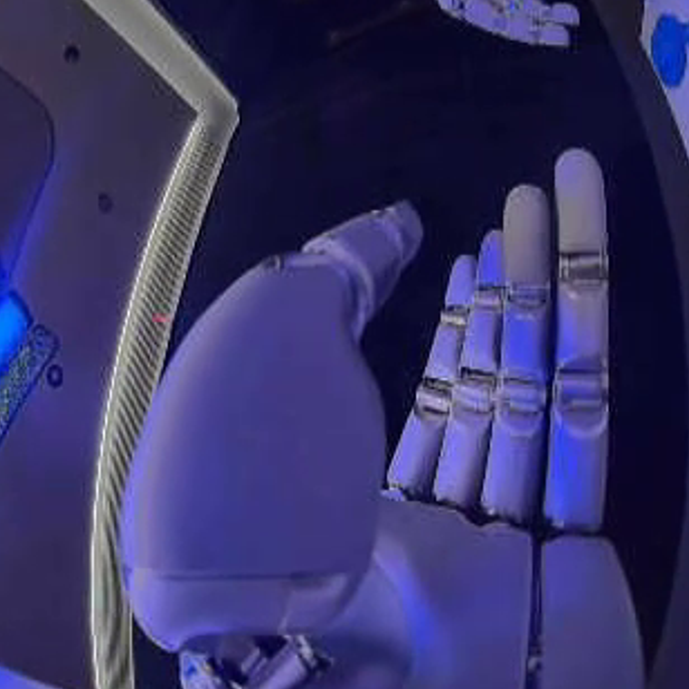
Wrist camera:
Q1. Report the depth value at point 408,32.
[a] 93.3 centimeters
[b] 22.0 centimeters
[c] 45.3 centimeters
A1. a

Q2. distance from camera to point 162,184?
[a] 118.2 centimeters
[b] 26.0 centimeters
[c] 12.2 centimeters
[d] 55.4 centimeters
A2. a

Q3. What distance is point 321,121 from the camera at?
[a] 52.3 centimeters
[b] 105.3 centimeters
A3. b

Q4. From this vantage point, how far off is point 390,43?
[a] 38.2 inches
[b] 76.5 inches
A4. a

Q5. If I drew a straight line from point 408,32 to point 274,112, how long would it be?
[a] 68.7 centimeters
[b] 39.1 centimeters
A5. a

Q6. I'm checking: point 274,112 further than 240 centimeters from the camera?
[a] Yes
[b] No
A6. b

